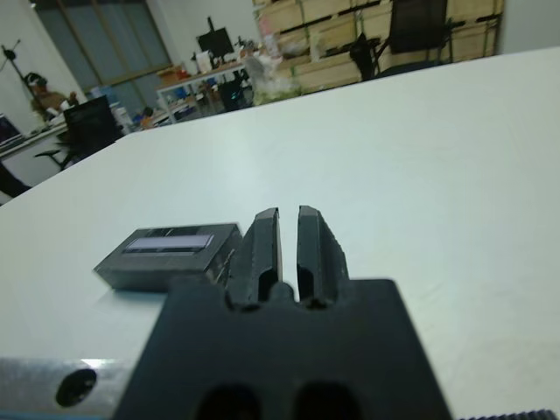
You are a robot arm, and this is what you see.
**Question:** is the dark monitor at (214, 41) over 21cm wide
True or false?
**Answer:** true

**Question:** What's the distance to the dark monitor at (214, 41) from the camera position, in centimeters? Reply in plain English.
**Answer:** The camera is separated from the dark monitor at (214, 41) by 336.7cm.

